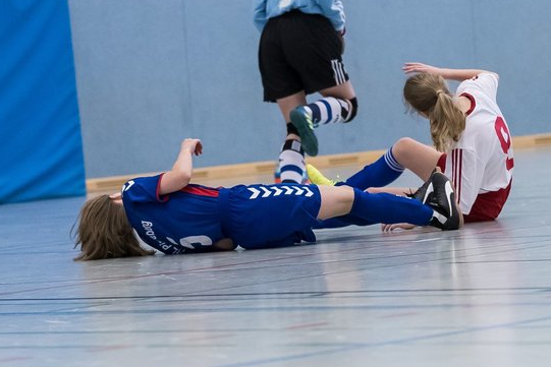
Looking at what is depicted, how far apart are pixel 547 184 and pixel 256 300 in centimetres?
859

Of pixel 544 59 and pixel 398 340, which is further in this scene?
pixel 544 59

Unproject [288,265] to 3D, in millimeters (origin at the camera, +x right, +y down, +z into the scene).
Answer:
(39, 243, 9662)

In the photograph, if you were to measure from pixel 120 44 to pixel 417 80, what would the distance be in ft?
41.0

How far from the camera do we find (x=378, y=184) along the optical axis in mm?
12290

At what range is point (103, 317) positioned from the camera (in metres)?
7.59

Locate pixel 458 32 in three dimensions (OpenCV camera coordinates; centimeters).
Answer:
(151, -125, 2709)

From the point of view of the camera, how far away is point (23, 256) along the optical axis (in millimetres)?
12270

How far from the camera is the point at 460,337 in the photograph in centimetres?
592

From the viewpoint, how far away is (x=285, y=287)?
837cm

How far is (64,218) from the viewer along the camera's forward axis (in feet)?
58.2

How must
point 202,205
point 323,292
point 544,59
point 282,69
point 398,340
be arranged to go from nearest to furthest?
point 398,340 → point 323,292 → point 202,205 → point 282,69 → point 544,59

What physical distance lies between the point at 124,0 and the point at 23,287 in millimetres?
14402

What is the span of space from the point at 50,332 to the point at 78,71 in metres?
16.6

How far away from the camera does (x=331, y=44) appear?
15452 millimetres

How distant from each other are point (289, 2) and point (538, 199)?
190 cm

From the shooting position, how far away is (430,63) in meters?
26.3

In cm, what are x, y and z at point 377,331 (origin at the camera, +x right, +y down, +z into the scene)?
(19, 28, 628)

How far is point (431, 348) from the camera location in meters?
5.68

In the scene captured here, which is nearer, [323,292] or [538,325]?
[538,325]

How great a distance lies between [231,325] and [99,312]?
3.34 feet

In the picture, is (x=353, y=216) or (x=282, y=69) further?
(x=282, y=69)

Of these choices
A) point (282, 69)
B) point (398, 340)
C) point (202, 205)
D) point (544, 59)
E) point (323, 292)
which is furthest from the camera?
point (544, 59)
